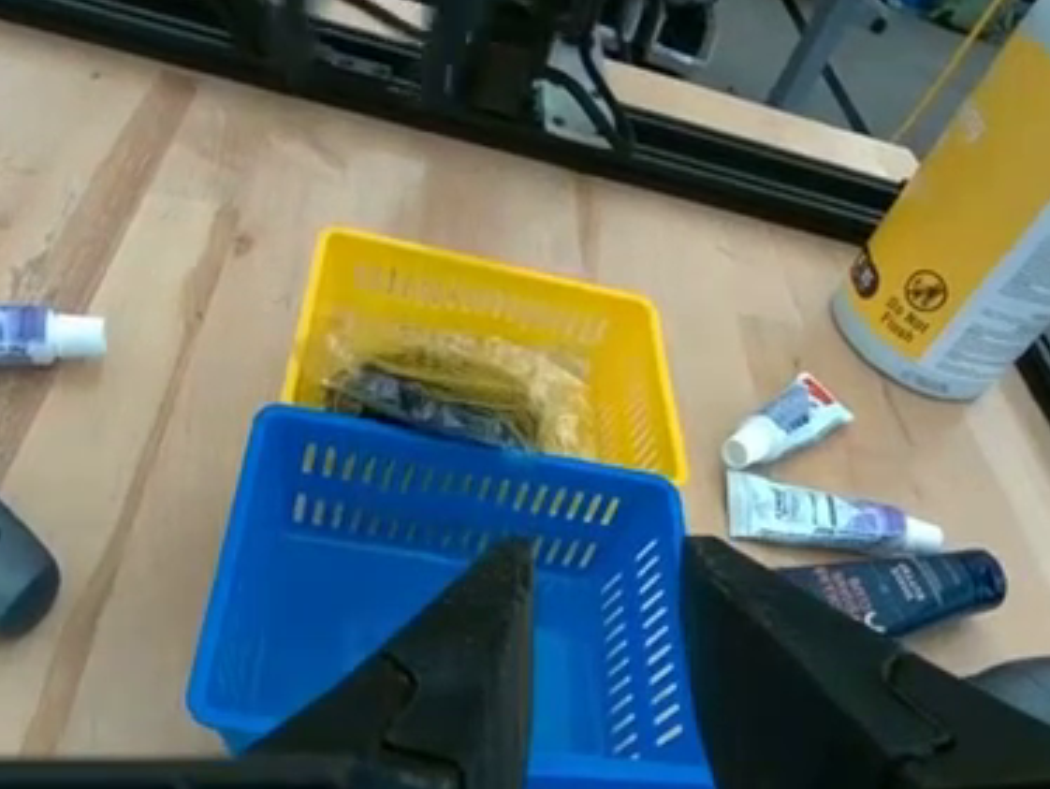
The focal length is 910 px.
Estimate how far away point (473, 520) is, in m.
0.339
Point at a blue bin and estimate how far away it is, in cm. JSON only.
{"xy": [371, 506], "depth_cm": 33.2}
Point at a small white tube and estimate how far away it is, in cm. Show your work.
Location: (795, 515)
Opposite edges: (727, 503), (942, 530)
Size in pixels = √((942 - 727)² + (530 - 503)²) = 217 px
Actual size ≈ 10.2 cm
Distance = focal length · actual size / size in pixels = 910 · 10.2 / 217 = 42.8 cm
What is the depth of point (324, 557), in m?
0.335
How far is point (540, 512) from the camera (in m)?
0.337
